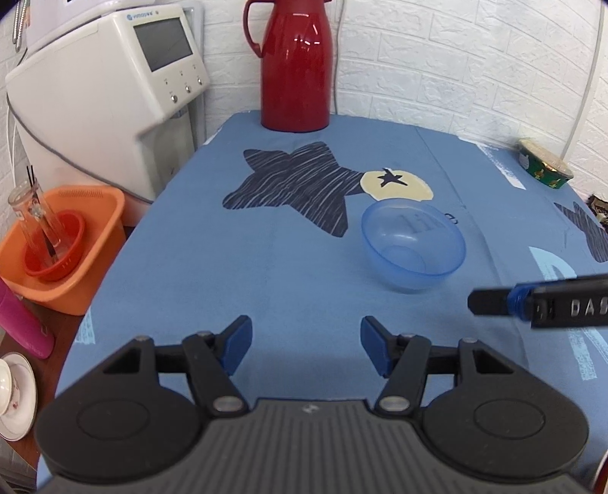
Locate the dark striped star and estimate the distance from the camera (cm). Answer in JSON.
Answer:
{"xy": [293, 186], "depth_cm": 35.3}

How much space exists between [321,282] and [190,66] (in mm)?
484

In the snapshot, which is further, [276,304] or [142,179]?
[142,179]

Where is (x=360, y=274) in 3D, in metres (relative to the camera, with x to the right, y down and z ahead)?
(0.043, 0.020, 0.263)

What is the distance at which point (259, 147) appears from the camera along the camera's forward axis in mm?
428

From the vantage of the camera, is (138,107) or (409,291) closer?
(409,291)

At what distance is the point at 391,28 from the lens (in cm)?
41.7

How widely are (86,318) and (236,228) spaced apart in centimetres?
18.6

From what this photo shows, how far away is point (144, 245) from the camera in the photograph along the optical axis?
0.878 ft

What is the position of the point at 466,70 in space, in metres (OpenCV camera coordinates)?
(0.330, -0.394, 0.452)

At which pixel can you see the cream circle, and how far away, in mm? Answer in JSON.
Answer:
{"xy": [397, 185], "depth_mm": 376}

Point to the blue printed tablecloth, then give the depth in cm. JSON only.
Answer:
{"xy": [289, 266], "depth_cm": 26.3}

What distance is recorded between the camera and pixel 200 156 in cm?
40.3

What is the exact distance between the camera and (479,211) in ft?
1.155

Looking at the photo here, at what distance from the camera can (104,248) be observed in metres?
0.376

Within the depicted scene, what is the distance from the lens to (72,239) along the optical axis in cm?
43.3

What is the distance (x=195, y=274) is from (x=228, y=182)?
0.500ft

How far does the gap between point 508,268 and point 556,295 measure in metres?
0.216

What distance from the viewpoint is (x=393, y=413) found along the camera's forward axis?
57 millimetres

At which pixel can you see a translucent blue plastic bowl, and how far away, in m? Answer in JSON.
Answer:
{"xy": [413, 246], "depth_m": 0.293}
